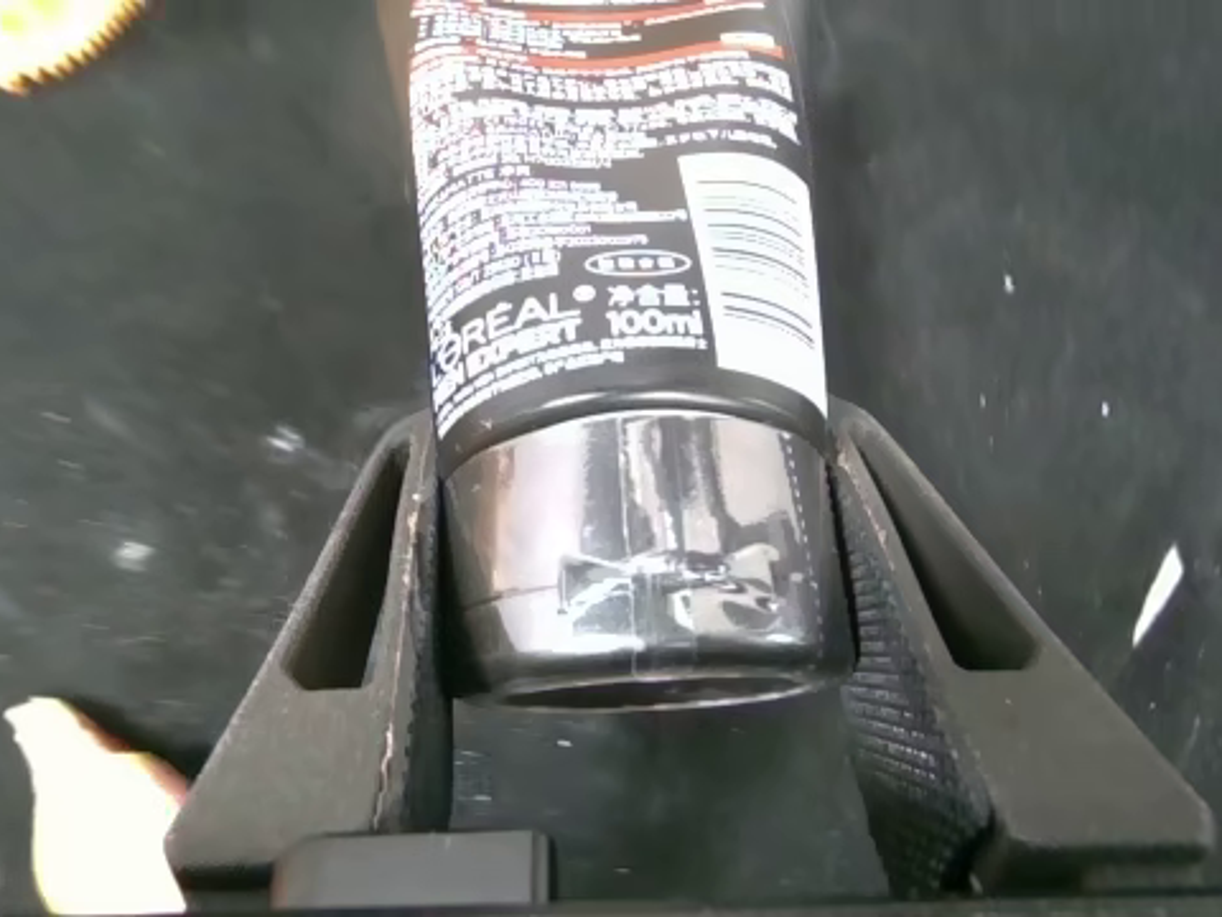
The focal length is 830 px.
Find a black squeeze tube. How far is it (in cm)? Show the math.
Location: (604, 115)
Endpoints: (431, 361), (820, 332)
Size in the image = sqrt((820 - 431)^2 + (361 - 332)^2) = 390 px
Physical size ≈ 4.8 cm
Distance from the camera = focal length * physical size / size in the image = 830 * 4.8 / 390 = 10.2 cm
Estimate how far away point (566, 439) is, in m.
0.09
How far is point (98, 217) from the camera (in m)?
0.19
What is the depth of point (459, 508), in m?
0.10
